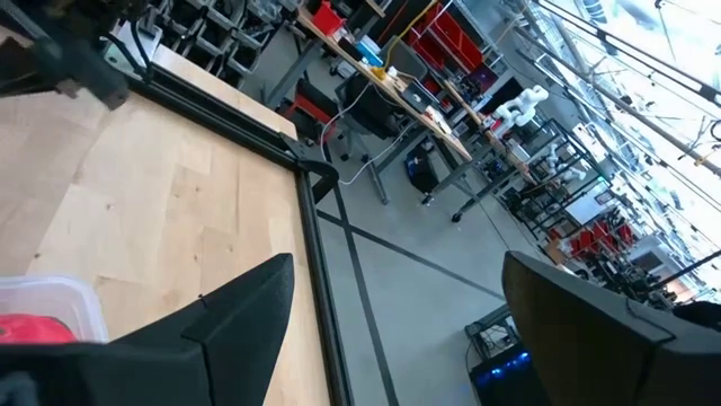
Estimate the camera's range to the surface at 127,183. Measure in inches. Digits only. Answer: 15.9
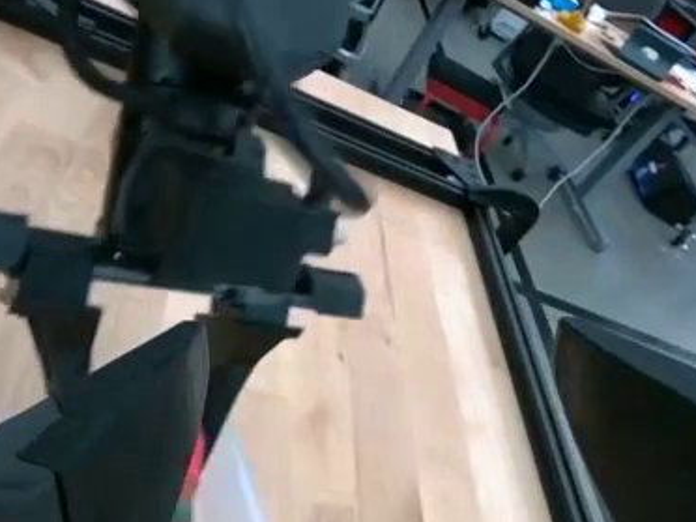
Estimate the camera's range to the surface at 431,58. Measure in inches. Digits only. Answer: 102.0
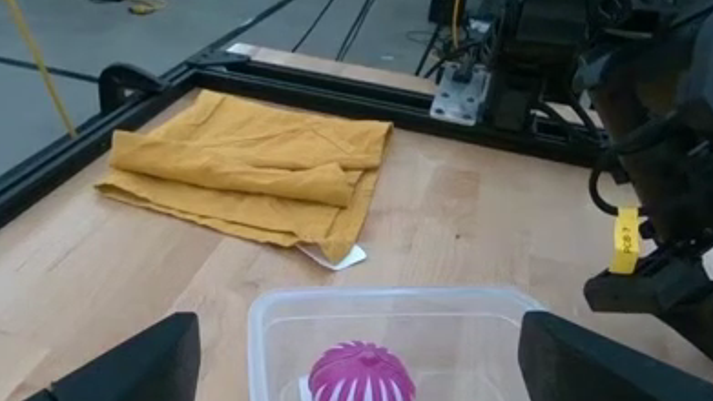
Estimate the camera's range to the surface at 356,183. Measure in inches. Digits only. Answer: 21.7
